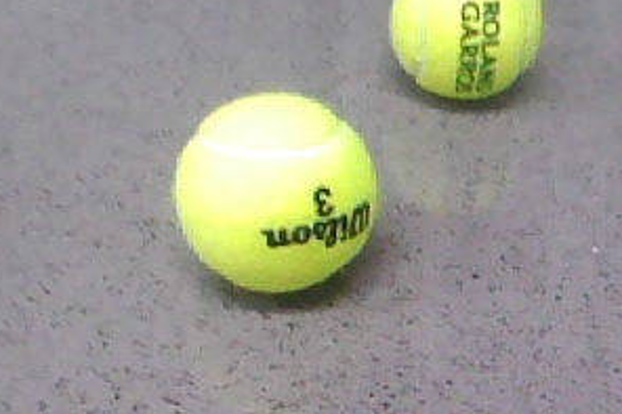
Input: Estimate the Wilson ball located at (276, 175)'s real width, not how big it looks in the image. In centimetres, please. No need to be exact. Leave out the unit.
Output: 7
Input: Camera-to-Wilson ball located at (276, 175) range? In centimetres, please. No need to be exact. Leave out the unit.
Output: 33
